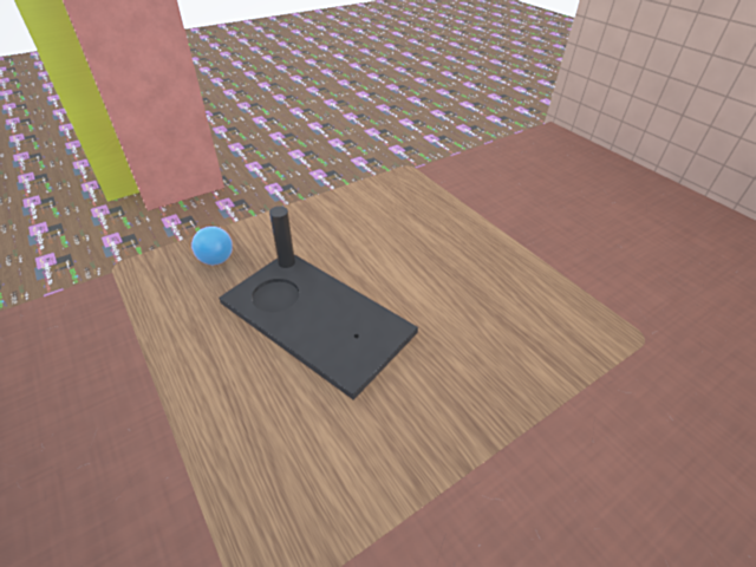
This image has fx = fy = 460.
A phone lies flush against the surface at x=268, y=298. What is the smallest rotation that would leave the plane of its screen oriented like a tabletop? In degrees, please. Around 0 degrees
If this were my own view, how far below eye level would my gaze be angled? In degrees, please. Around 44 degrees
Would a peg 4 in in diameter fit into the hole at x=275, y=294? No
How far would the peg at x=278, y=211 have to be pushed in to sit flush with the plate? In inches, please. Around 3 in
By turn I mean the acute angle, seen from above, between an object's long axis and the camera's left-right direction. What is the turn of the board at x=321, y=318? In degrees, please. Around 38 degrees
